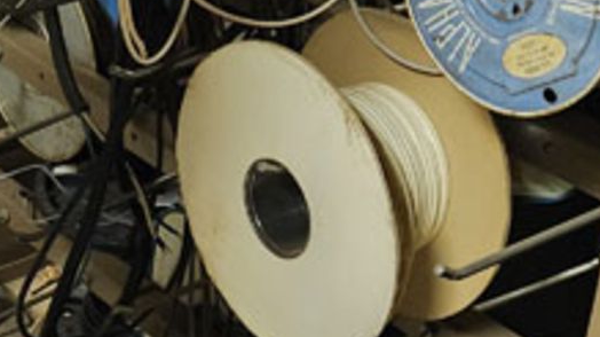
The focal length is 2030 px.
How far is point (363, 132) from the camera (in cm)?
178.8
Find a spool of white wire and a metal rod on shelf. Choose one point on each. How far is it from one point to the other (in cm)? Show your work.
Spool of white wire: pixel (338, 187), depth ~ 182.6 cm
Metal rod on shelf: pixel (527, 242), depth ~ 179.1 cm
Difference across the image ~ 17.3 cm
Depth difference = 182.6 - 179.1 = 3.5 cm
Straight-line distance = sqrt(difference across the image**2 + depth difference**2) = sqrt(17.3**2 + 3.5**2) = 17.7 cm
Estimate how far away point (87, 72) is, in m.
2.394
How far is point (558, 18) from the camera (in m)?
1.597
